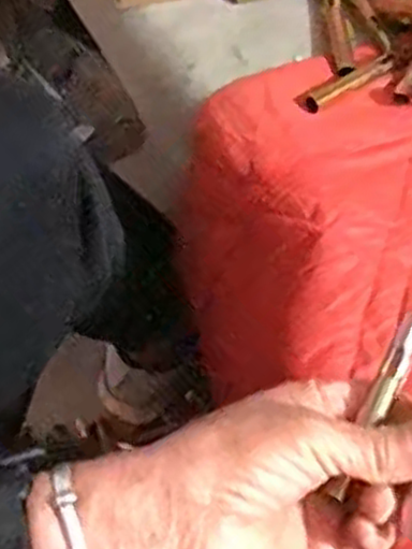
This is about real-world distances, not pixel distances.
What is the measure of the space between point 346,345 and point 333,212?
7.5cm

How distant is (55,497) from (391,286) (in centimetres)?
21.2

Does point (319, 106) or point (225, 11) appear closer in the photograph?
point (319, 106)

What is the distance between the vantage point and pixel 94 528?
0.297m

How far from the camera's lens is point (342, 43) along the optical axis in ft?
1.673

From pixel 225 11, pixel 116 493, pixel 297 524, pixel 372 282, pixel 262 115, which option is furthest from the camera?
pixel 225 11

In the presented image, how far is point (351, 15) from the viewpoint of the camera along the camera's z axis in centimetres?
51.8

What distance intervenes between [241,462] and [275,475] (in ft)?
0.046

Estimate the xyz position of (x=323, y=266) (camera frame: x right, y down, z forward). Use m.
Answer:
(0.061, -0.004, 0.423)

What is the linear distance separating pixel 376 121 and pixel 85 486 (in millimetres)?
282

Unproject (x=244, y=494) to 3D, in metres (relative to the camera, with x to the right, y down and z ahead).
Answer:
(0.014, 0.080, 0.302)

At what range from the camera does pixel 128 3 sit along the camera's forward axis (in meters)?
0.513

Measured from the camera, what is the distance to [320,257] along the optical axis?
0.425m

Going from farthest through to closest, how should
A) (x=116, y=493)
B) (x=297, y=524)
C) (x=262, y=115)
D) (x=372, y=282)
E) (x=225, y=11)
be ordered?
(x=225, y=11), (x=262, y=115), (x=372, y=282), (x=297, y=524), (x=116, y=493)

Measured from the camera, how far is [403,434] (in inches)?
12.48

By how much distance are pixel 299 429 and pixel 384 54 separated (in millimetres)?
276

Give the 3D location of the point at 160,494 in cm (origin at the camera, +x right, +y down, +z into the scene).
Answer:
(-1.7, 7.9, 29.9)

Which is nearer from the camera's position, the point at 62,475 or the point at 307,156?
the point at 62,475

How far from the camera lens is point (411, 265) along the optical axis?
0.436m

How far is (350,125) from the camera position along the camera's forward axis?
47.1 cm

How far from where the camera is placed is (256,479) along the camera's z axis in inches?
11.93

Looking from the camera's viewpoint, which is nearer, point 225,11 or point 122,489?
point 122,489

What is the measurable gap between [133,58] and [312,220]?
17.7 cm
